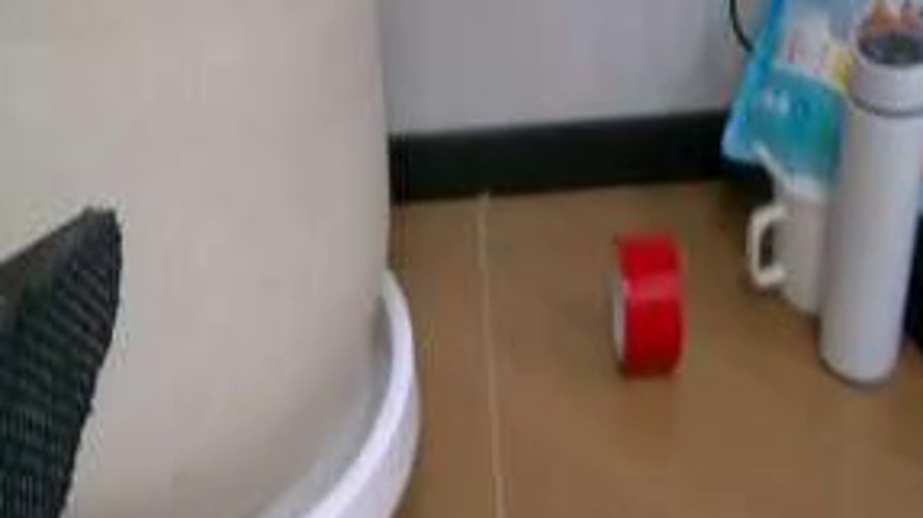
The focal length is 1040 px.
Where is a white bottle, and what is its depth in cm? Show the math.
Position in the image: (882, 172)
Edge pixels: (835, 199), (918, 211)
Size in pixels = sqrt((918 - 835)^2 + (211 - 199)^2) = 84 px
Real size: about 6.4 cm
Depth = focal length * real size / size in pixels = 1040 * 6.4 / 84 = 79.2 cm
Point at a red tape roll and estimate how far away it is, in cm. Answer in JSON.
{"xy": [651, 275], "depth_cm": 88.0}
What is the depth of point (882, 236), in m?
0.842
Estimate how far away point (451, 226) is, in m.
1.104
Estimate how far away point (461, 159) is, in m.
1.121
